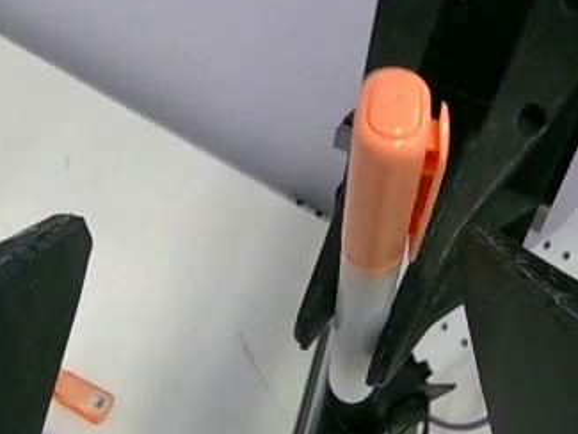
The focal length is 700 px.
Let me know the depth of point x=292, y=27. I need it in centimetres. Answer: 77.4
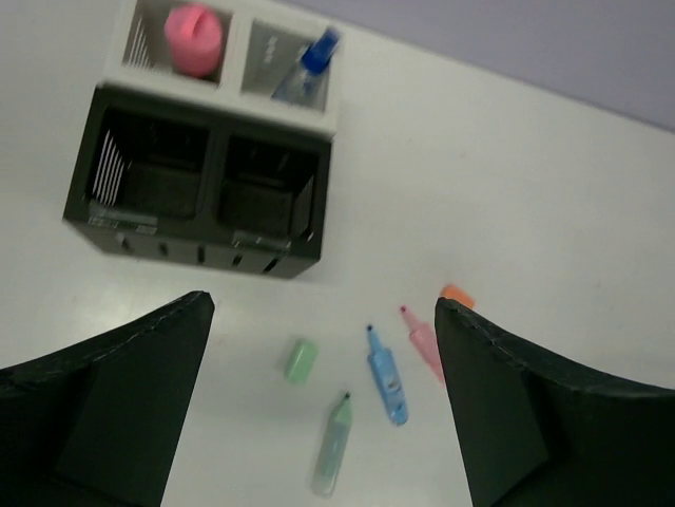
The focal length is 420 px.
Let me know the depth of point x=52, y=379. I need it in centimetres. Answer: 7.1
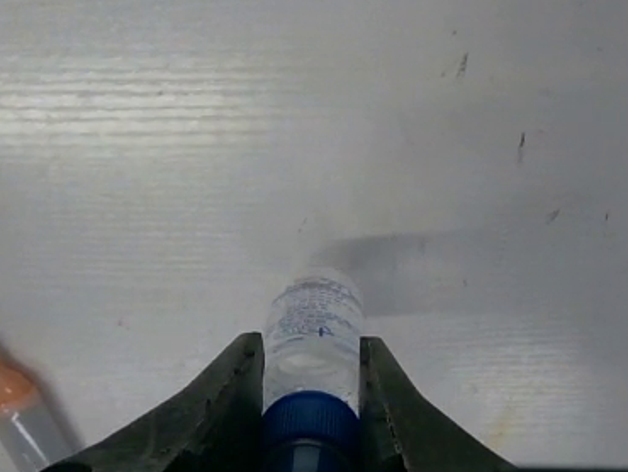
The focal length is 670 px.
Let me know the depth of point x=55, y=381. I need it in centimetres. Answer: 28.0
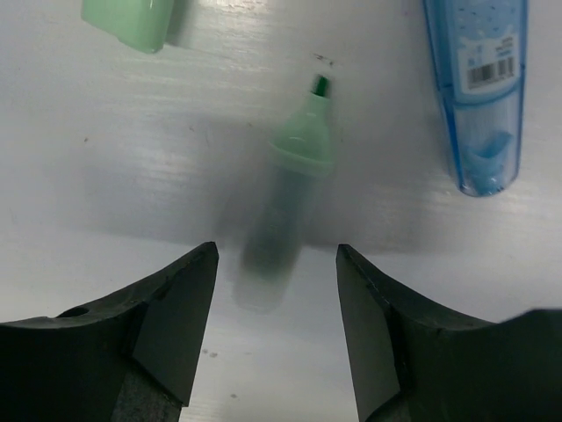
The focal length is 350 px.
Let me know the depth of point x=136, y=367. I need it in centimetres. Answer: 7.4
